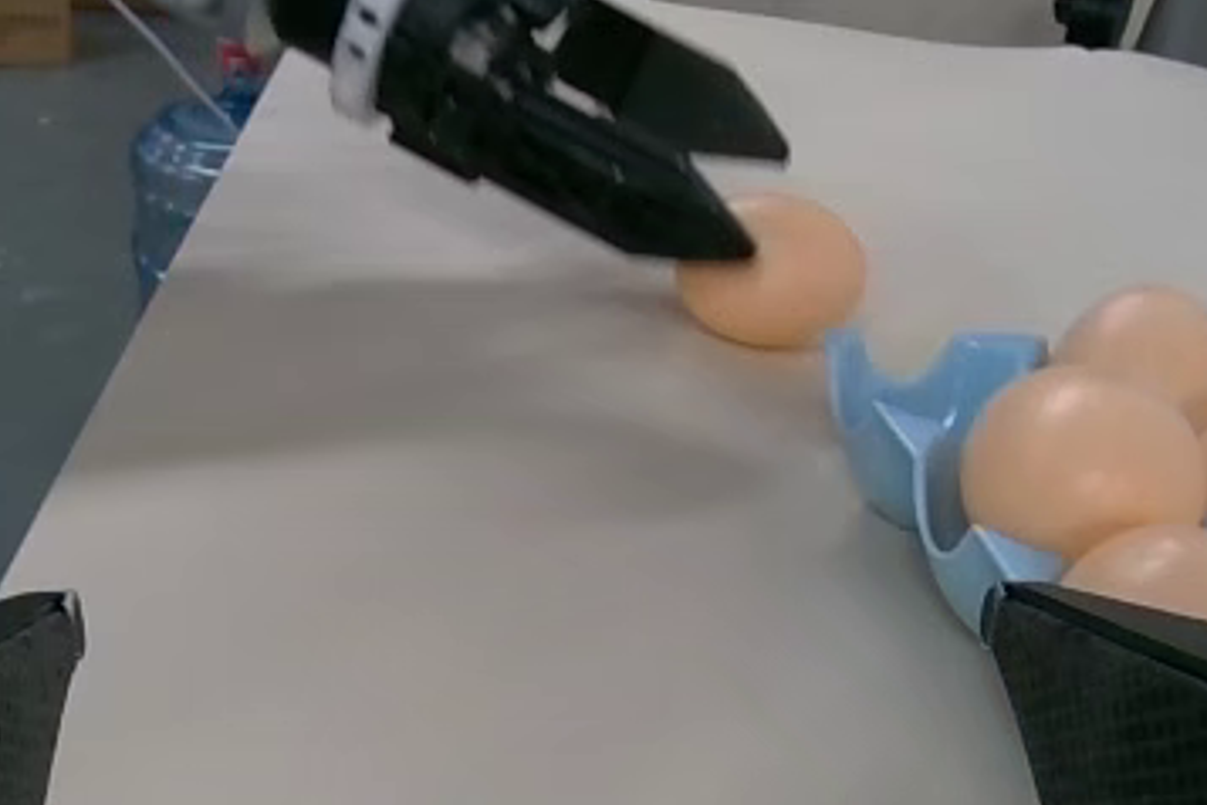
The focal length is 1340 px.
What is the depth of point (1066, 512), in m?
0.238
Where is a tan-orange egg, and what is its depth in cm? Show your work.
Location: (1076, 458)
Edges: (975, 428), (1205, 509)
Size in pixels = √((1205 - 975)² + (509 - 428)²) = 244 px
Physical size ≈ 4.3 cm
Depth = focal length × physical size / size in pixels = 1340 × 4.3 / 244 = 23.6 cm
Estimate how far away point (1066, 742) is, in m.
0.092
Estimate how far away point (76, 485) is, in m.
0.280
